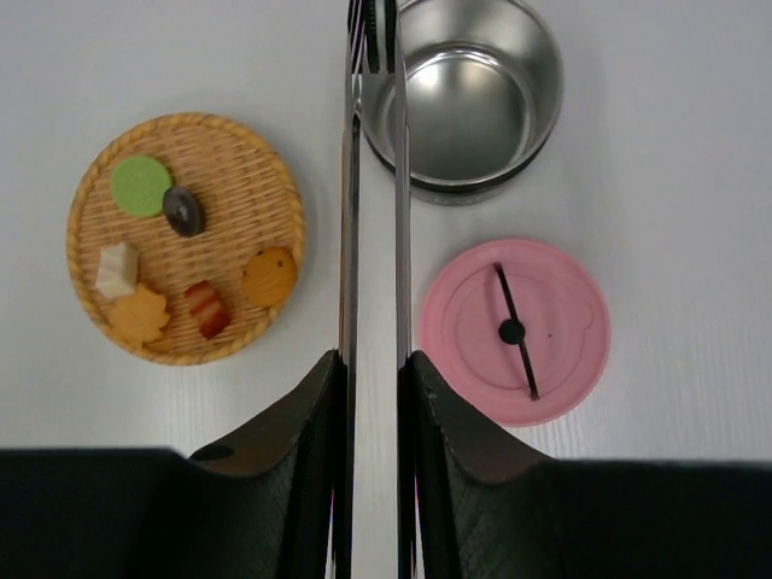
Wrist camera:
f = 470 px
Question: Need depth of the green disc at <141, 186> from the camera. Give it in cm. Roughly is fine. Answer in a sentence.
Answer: Relative to the camera, the green disc at <141, 186> sits at a depth of 33 cm.

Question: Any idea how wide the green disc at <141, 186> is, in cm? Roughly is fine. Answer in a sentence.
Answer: The true width of the green disc at <141, 186> is 4 cm.

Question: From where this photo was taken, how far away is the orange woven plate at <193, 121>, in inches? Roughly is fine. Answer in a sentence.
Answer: Seen from the camera, the orange woven plate at <193, 121> lies at a depth of 13 in.

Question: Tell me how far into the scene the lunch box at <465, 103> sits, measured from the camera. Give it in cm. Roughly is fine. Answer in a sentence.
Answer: The camera sees the lunch box at <465, 103> at a depth of 33 cm.

